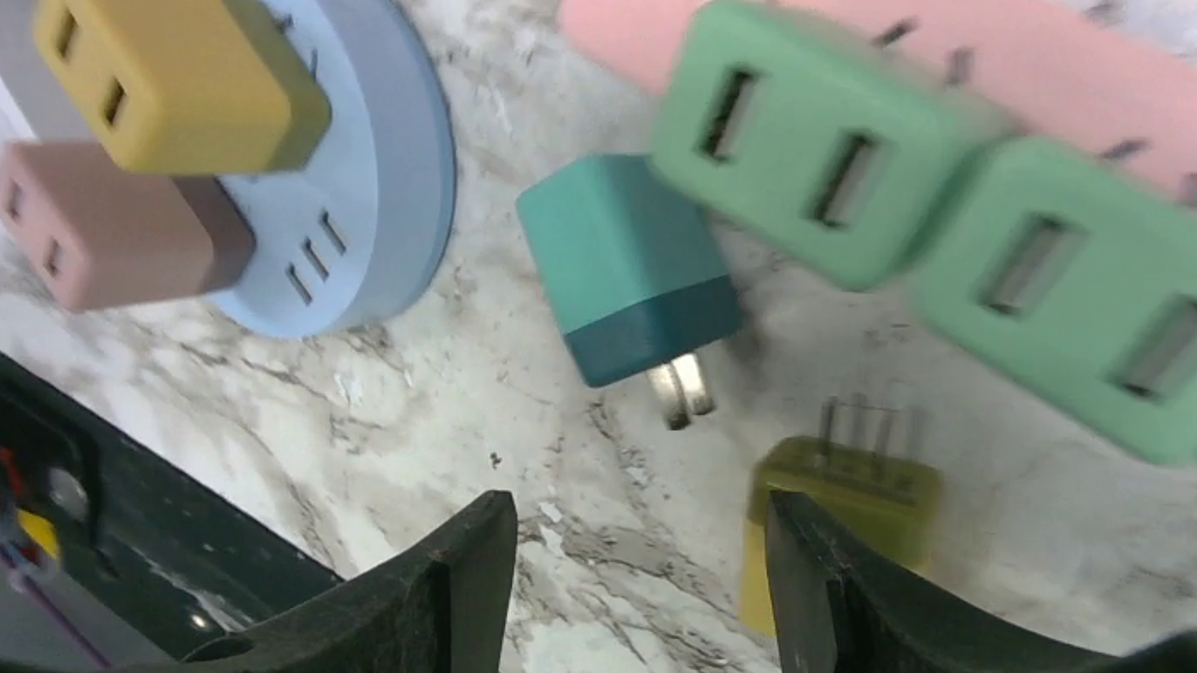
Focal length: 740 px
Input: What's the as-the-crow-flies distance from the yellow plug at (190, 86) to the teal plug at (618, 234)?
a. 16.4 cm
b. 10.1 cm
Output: b.
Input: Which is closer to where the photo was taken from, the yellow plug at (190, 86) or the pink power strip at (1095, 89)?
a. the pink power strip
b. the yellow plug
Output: a.
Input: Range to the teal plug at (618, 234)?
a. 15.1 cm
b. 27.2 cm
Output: a.
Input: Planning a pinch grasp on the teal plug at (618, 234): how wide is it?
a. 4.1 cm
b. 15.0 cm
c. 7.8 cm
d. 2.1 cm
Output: a.
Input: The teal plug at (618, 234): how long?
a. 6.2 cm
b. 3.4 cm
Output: a.
